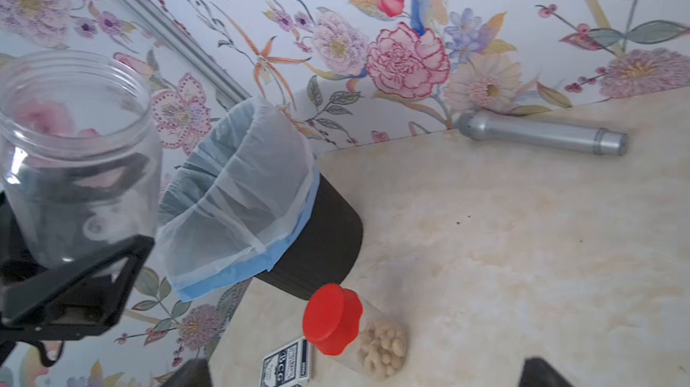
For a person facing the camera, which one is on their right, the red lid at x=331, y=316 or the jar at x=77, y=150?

the jar

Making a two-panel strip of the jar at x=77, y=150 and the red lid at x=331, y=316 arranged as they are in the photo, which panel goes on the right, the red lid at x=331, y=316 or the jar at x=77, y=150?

the red lid

